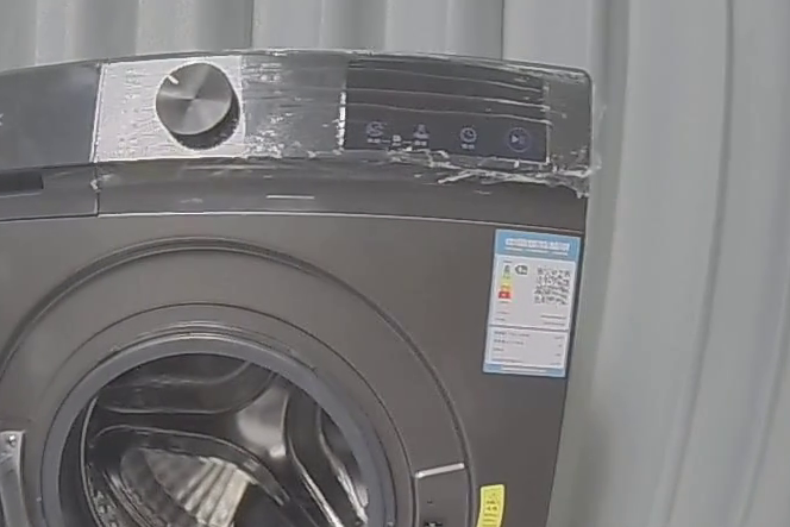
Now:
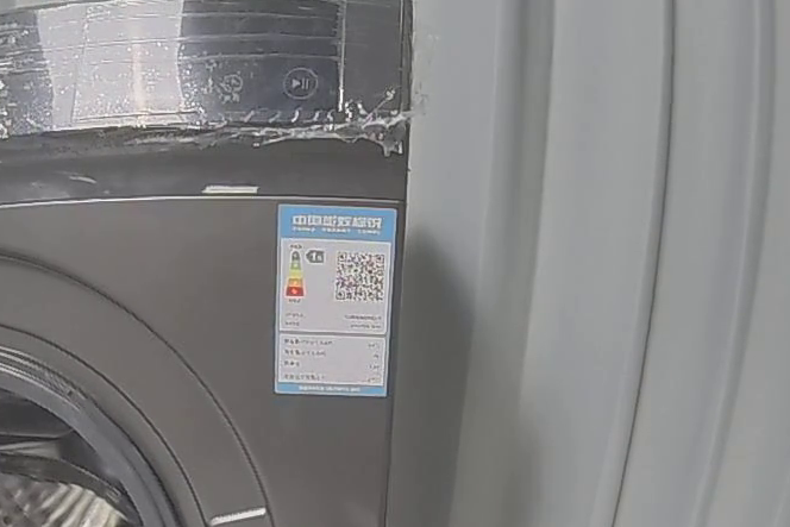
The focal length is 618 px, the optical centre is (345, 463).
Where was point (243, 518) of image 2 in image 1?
[444, 471]
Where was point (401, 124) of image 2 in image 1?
[588, 176]
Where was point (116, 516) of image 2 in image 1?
[251, 492]
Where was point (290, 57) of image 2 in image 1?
[510, 118]
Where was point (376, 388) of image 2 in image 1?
[558, 370]
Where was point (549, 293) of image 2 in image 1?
[620, 298]
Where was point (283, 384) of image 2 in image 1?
[490, 365]
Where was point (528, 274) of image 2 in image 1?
[603, 280]
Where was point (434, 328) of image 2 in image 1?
hidden
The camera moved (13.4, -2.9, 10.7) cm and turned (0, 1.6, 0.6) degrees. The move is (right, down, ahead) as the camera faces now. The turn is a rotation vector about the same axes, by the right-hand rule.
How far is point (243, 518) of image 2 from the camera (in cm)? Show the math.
Same point in image 1: (444, 471)
Lens distortion: small
With the camera's turn undone = (444, 471) rotated by (0, -1.6, -0.6) degrees = (426, 470)
Parallax in x = 426 - 243 = 183 px
Pixels from centre = 426 - 345 = 81 px
Depth = (focal length · move right - pixels from centre · move ahead) / parallax = (618 · 13.4 - 81 · 10.7) / 183 = (8281.2 - 866.7) / 183 = 7414.5 / 183 = 40.5 cm
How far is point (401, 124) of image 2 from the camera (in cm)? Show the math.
Same point in image 1: (588, 176)
Lens distortion: too large to triangulate
Depth by eye ≈ 30.8 cm
